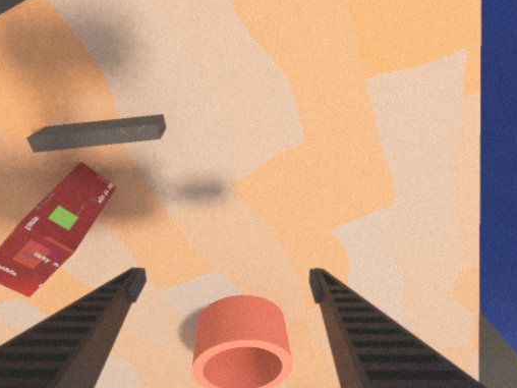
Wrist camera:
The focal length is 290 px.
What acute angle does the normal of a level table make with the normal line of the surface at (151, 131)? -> 0 degrees
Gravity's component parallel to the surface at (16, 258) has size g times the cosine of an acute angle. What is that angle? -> 90 degrees
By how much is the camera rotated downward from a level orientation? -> 58 degrees
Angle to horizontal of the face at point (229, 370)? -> 90 degrees
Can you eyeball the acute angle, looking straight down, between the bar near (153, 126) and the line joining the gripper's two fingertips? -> 5 degrees
